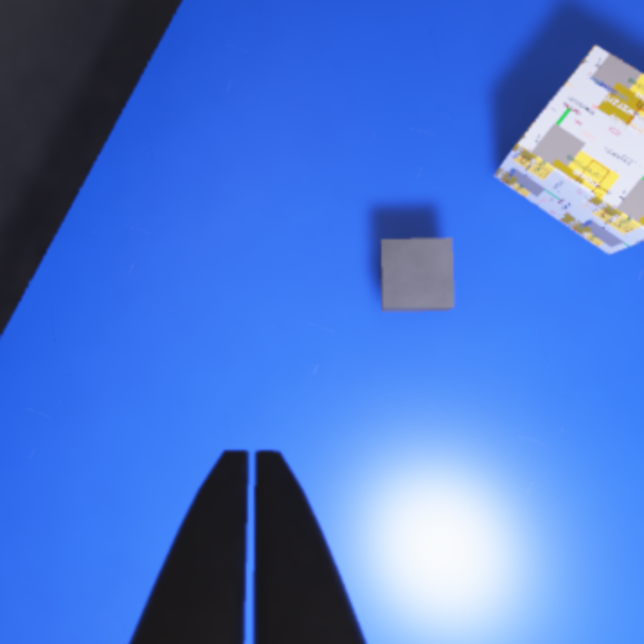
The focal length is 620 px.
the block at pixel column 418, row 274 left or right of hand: Right.
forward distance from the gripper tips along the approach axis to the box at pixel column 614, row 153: 275 millimeters.
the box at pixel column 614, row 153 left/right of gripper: Right.
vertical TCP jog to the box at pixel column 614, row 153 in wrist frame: Up: 19 millimeters.
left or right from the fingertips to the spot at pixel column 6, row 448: Left.
